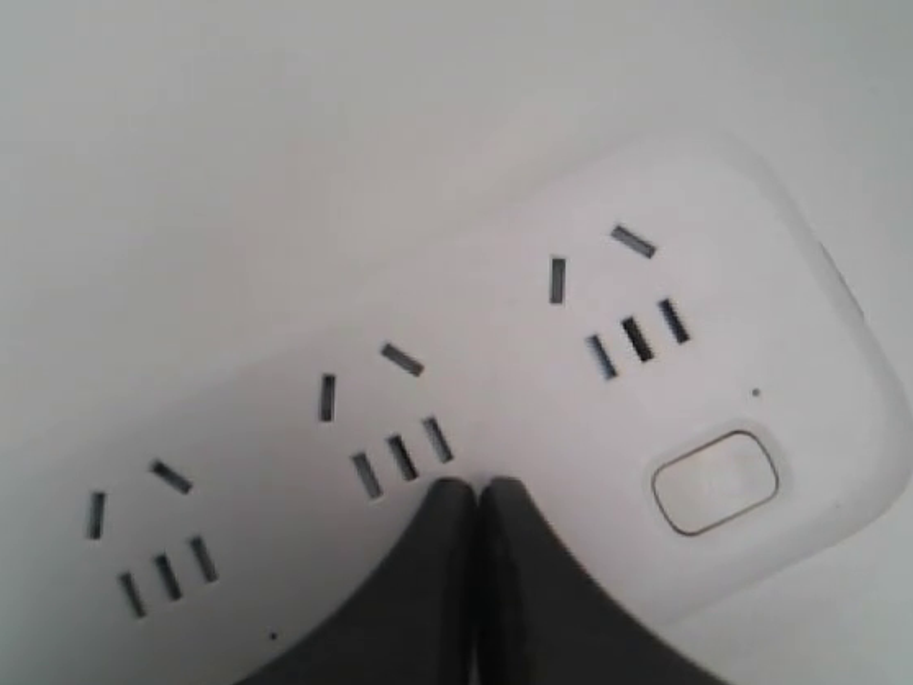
Width of the end switch please.
13 mm.
Along whichever side is longest, how long is the end switch?
19 mm.
